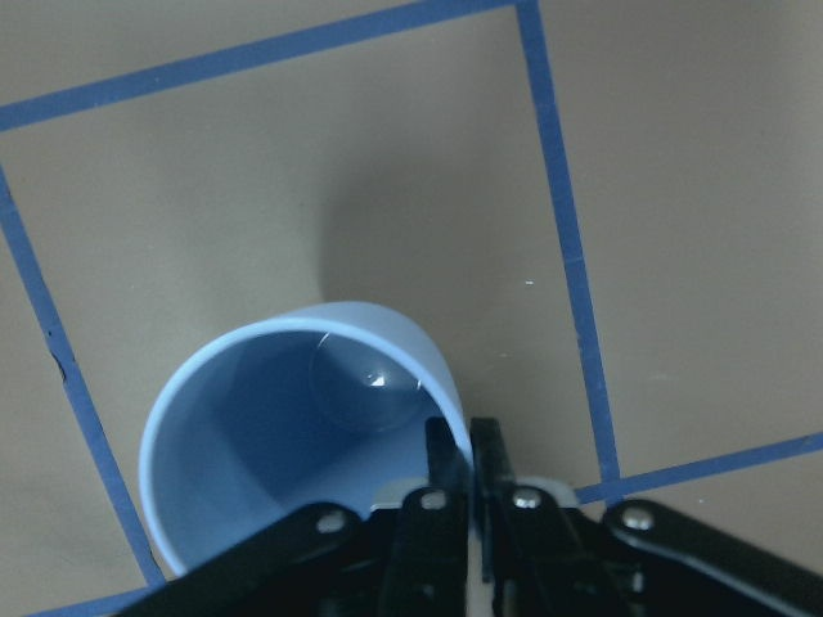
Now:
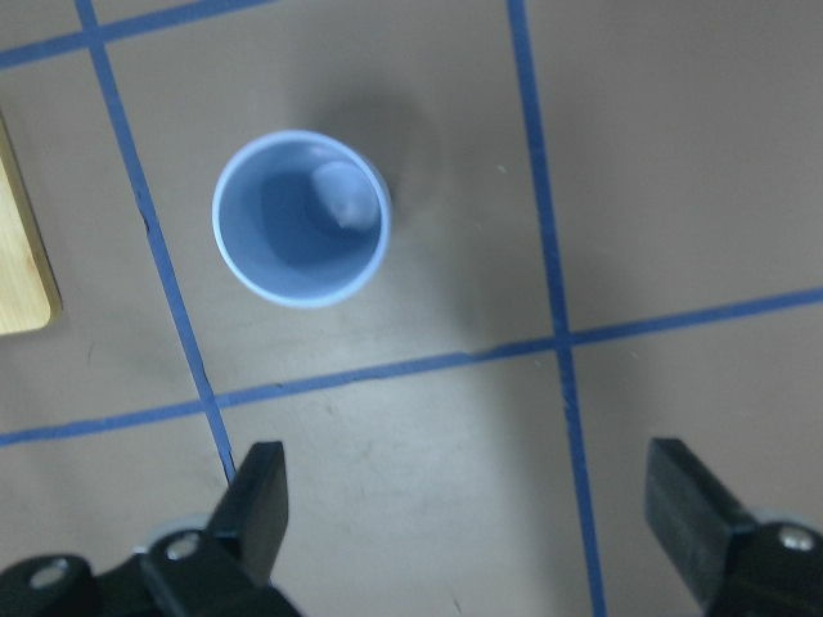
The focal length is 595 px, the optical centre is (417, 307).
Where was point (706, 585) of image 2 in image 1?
on the gripper
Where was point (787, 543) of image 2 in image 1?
on the gripper
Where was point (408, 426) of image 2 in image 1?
out of view
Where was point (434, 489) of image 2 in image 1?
out of view
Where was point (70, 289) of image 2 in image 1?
out of view
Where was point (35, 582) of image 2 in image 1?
on the gripper
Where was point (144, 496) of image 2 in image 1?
out of view
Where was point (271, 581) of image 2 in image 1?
out of view
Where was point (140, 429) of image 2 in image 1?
out of view
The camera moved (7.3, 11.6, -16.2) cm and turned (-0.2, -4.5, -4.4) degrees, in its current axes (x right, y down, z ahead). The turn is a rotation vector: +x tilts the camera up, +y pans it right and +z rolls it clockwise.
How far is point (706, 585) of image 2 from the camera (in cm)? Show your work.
In image 1: it moves with the camera, so can't triangulate
Depth ≈ 11.1 cm
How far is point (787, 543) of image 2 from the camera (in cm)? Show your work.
In image 1: it moves with the camera, so can't triangulate
Depth ≈ 10.0 cm
